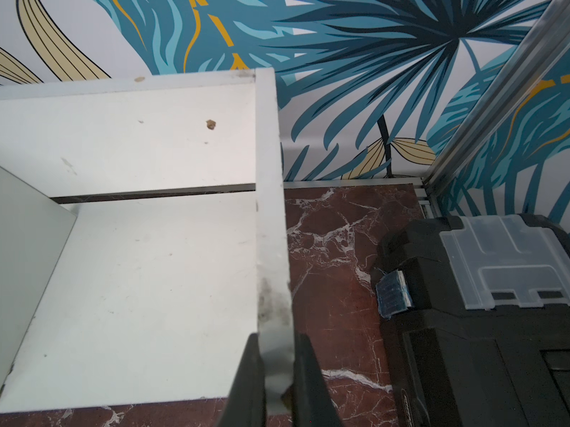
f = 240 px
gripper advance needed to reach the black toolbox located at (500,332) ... 96 mm
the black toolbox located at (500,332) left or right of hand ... right
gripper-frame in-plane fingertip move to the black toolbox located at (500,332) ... 209 mm to the right / 112 mm down
